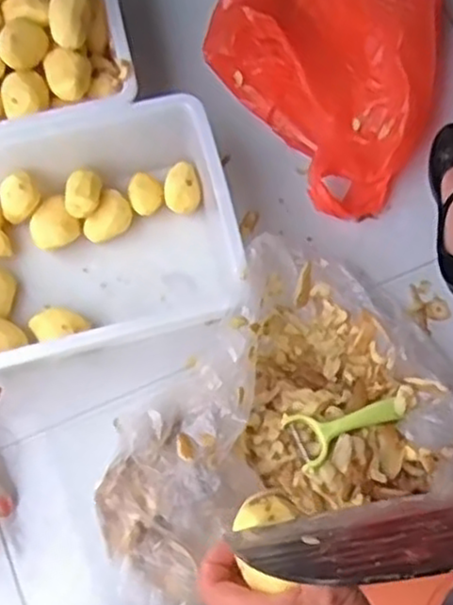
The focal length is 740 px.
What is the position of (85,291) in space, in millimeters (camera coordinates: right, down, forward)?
(-171, -12, 914)

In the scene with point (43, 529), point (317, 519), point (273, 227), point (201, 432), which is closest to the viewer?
point (317, 519)

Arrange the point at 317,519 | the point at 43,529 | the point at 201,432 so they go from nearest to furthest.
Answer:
the point at 317,519
the point at 201,432
the point at 43,529

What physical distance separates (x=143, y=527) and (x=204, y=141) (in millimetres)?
431

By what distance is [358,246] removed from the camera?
0.93m

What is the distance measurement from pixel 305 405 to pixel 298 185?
29.2 centimetres

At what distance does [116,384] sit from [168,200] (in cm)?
24.7

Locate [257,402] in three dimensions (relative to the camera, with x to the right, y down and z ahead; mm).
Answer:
(35, 112, 818)

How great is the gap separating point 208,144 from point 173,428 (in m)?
0.32

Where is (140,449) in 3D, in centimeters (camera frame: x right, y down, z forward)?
(-8.7, 15.0, 75.1)

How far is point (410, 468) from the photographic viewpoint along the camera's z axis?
782 millimetres

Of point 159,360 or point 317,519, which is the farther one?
point 159,360

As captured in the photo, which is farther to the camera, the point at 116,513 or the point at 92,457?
the point at 92,457

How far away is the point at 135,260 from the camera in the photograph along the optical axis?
3.028 ft

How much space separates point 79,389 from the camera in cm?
96.4

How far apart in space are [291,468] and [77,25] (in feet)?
1.81

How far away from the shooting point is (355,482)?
30.19 inches

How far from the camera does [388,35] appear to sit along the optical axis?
0.92 metres

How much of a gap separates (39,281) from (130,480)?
0.971 ft

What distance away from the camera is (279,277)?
2.767 ft

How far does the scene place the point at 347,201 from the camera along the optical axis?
36.17 inches

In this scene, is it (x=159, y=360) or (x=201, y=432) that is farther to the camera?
(x=159, y=360)

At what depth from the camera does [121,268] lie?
92.1 cm
